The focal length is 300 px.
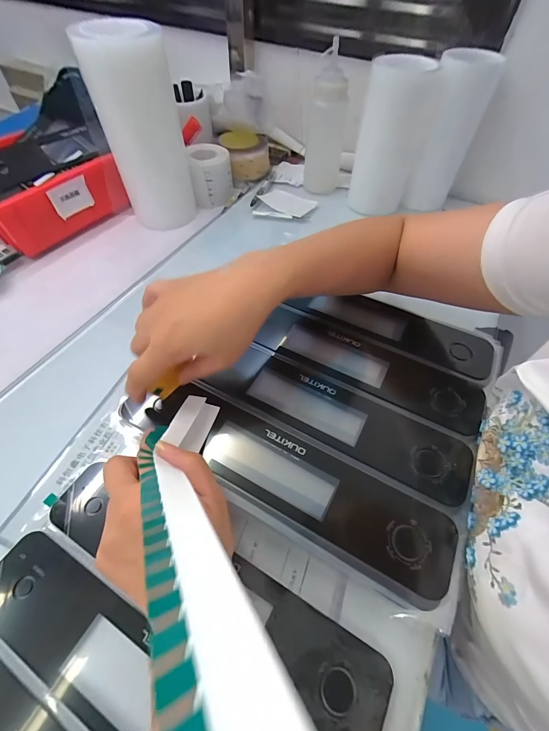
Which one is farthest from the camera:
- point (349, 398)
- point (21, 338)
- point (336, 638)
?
point (21, 338)

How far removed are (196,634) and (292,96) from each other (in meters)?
0.769

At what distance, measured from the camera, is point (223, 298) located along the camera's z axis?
230 mm

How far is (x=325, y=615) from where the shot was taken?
0.238 m

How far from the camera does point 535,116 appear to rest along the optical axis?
489 mm

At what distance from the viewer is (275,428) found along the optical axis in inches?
11.29

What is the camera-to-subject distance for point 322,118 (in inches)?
21.42

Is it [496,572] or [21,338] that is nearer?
[496,572]

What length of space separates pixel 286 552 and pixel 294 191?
638 mm

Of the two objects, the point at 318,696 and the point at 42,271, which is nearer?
the point at 318,696

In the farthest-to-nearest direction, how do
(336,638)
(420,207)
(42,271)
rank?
(420,207) → (42,271) → (336,638)

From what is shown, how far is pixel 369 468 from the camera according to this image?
0.867ft

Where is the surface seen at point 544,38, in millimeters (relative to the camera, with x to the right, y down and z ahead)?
(365, -439, 413)

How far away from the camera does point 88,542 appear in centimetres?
26.6

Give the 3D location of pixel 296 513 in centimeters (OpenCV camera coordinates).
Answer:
(1.9, 12.3, 24.6)

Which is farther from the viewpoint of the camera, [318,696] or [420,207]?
[420,207]

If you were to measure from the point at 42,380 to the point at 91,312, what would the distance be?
13.6 cm

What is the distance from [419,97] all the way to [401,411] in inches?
18.13

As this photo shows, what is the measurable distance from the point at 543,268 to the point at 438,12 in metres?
0.507

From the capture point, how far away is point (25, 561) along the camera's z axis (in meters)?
0.257

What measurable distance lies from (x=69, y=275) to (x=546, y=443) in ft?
2.027

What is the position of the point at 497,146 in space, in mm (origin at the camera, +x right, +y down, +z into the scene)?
(384, -374, 522)

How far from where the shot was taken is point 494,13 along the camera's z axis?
1.364 ft
